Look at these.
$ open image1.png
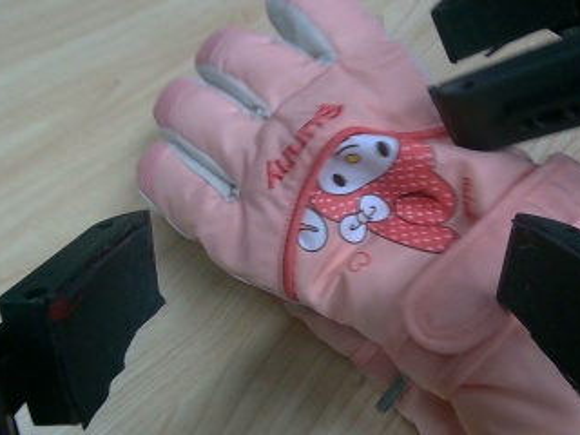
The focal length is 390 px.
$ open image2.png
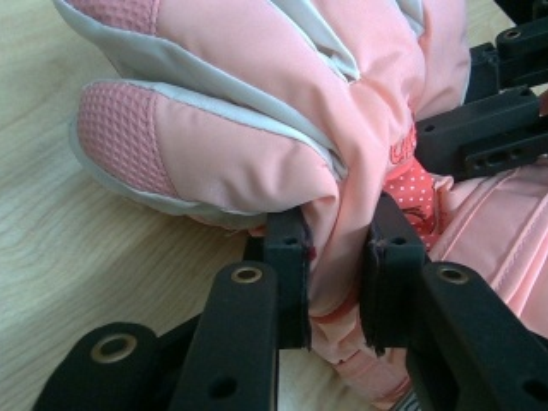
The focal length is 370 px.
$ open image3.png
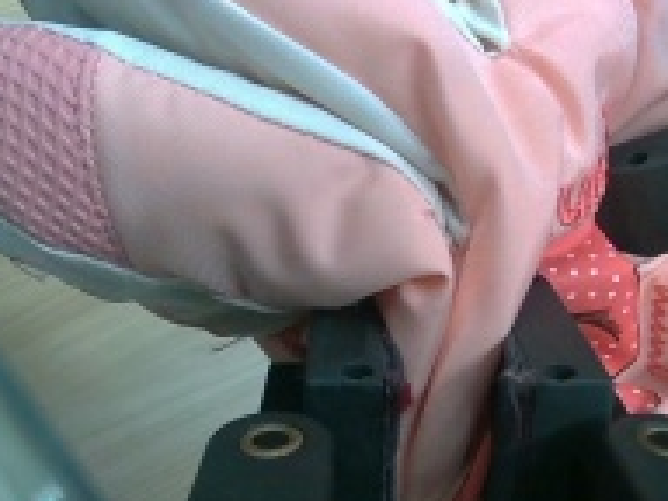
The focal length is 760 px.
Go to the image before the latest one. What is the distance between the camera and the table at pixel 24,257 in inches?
4.3 inches.
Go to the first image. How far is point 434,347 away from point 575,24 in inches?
4.4 inches.
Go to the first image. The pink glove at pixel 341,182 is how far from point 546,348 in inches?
2.6 inches.
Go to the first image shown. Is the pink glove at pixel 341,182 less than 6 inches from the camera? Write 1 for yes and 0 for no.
1
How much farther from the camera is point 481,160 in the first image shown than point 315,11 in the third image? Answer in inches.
1.2 inches.
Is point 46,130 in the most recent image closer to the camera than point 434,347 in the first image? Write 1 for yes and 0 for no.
1
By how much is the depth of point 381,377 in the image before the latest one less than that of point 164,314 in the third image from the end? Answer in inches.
2.7 inches.
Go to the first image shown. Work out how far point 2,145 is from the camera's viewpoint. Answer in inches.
7.8 inches.
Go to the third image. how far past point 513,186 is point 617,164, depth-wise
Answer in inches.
1.2 inches.
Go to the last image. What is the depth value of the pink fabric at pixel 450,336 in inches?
3.4 inches.
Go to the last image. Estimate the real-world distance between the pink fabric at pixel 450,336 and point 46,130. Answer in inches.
2.0 inches.
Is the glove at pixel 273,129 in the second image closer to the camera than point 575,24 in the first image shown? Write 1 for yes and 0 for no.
1
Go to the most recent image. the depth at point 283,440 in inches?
2.8 inches.
